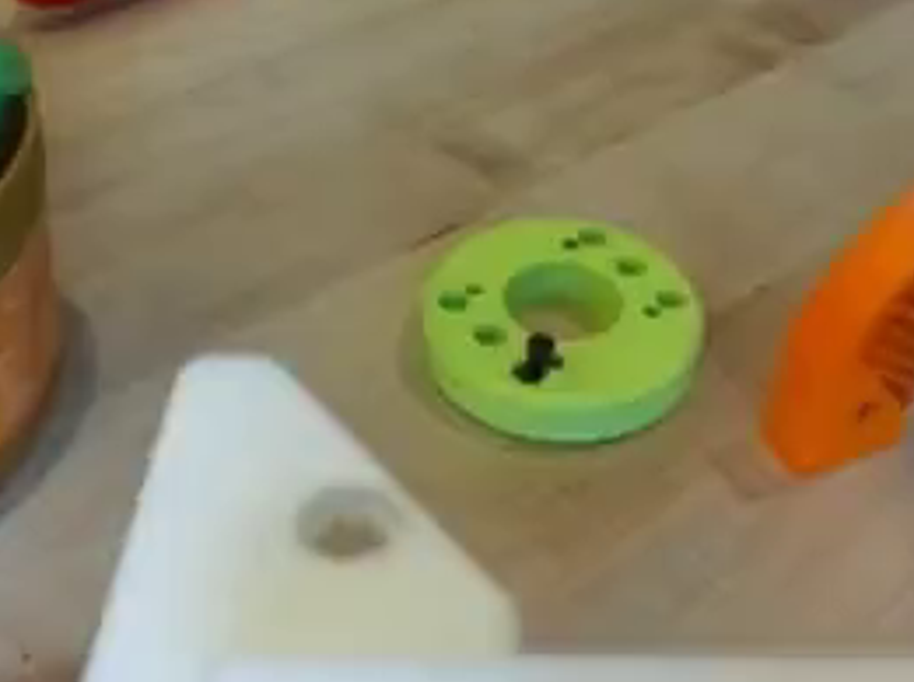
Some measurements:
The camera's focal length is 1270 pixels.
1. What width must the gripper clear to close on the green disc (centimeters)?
8.5 centimetres
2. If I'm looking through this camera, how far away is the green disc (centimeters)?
41.8 centimetres
